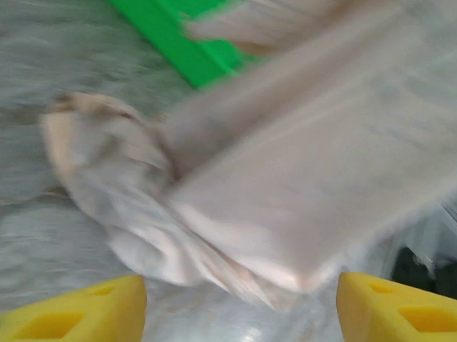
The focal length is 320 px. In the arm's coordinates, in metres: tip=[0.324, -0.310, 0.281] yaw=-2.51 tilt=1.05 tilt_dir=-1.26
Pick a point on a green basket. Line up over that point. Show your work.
Green basket: pixel (154, 1)
Where the gripper would land: (103, 332)
Error right in the picture: about -0.026 m, ignoring height (the point only appears right of the landing spot because of the viewpoint)
Error up in the picture: about 0.350 m
Picture right, in the arm's axes = (cos(yaw), sin(yaw)) = (cos(-2.51), sin(-2.51)) = (-0.807, -0.590)
Picture up, in the arm's axes = (-sin(yaw), cos(yaw)) = (0.590, -0.807)
Move = error right * picture right + error up * picture up = -0.026 * (-0.807, -0.590) + 0.350 * (0.590, -0.807) = (0.227, -0.267) m
Goal = tip + move = (0.324, -0.310) + (0.227, -0.267) = (0.551, -0.577) m
Length of the move = sqrt(0.227^2 + (-0.267)^2) = 0.350 m
Lined up already (within 0.02 m)? 0.350 >= 0.02, so no
